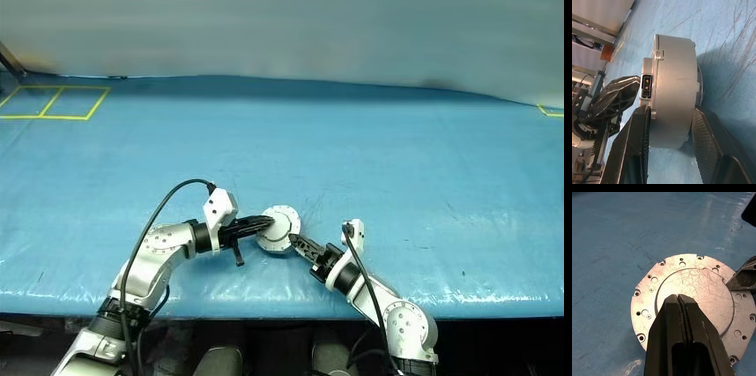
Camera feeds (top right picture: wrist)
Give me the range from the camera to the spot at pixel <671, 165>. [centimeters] ~15.0 cm
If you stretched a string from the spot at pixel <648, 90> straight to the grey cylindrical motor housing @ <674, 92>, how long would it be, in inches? ~0.7 in
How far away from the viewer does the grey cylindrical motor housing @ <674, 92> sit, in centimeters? ~8.8 cm
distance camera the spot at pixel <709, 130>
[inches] ~2.7 in
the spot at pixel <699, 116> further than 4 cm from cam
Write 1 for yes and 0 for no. 1
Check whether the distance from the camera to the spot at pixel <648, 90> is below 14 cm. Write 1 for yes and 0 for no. 1
